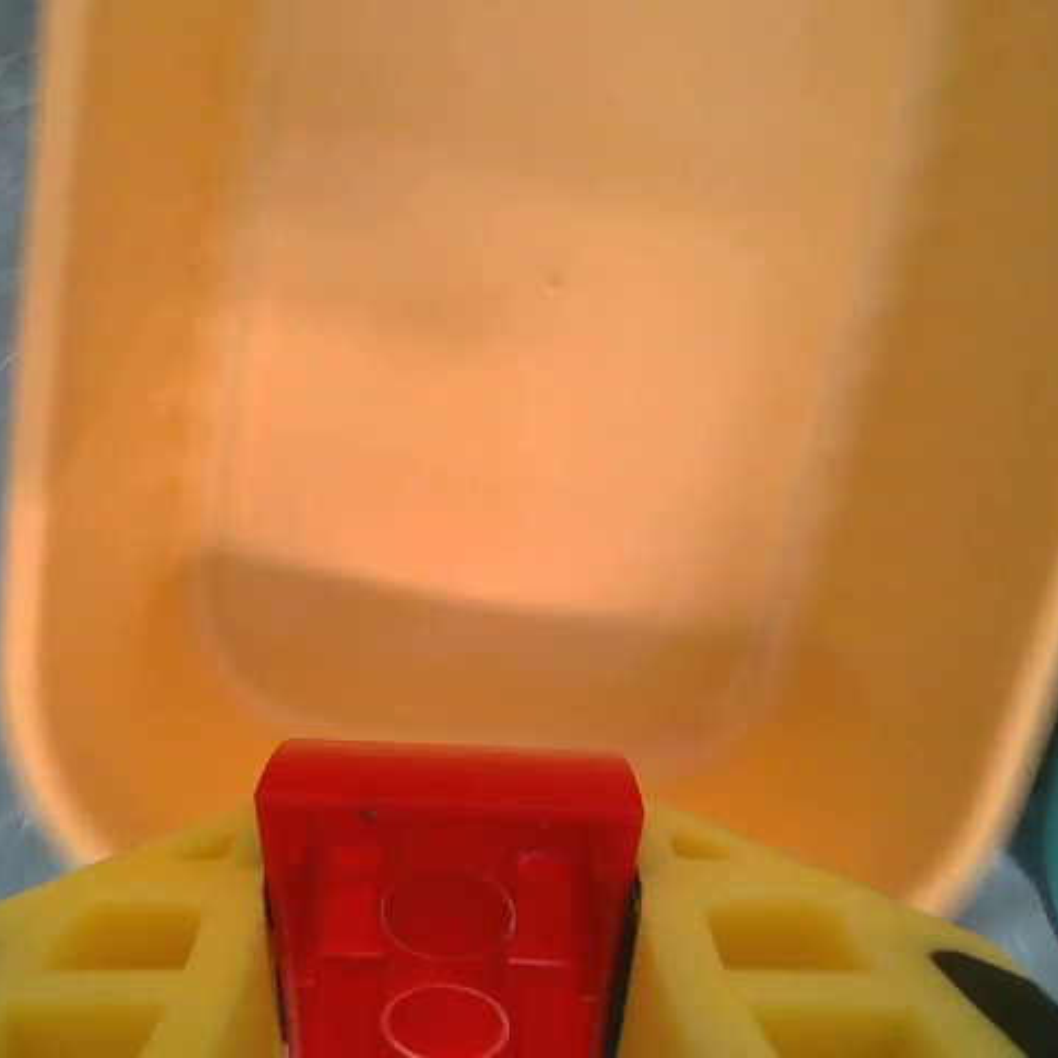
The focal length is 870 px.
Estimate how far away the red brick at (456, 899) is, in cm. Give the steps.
Real size ≈ 3.0 cm
Edges: (265, 899), (635, 899)
Size in pixels = 635 − 265 = 370 px
Distance = focal length × real size ÷ size in pixels = 870 × 3.0 ÷ 370 = 7.1 cm
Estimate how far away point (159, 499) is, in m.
0.175
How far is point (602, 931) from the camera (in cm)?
7.0
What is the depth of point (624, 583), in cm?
19.5
